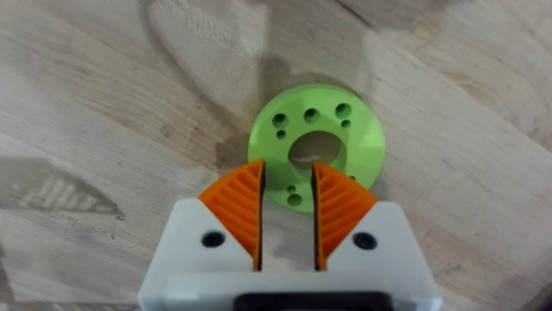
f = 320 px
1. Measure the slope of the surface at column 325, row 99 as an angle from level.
6°.
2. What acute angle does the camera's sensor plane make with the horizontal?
27°.
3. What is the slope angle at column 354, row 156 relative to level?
50°.
